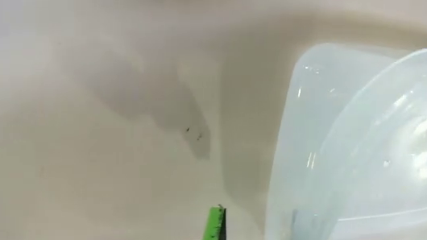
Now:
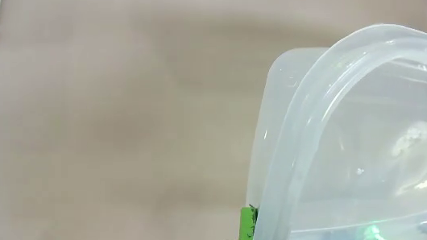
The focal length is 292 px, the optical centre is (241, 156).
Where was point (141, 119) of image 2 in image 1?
out of view
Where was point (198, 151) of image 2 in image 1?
out of view
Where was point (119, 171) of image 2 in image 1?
out of view
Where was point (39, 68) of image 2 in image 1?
out of view
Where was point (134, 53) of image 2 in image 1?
out of view
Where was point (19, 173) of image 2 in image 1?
out of view
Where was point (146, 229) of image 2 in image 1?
out of view
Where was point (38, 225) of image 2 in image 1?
out of view
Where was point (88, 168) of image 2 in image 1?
out of view
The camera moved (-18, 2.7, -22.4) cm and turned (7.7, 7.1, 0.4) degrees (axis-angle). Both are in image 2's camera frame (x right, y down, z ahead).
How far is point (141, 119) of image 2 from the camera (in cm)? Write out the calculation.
Same point in image 1: out of view, so can't triangulate
Estimated depth ≈ 30.0 cm
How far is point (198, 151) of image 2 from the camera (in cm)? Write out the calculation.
Same point in image 1: out of view, so can't triangulate
Estimated depth ≈ 33.6 cm
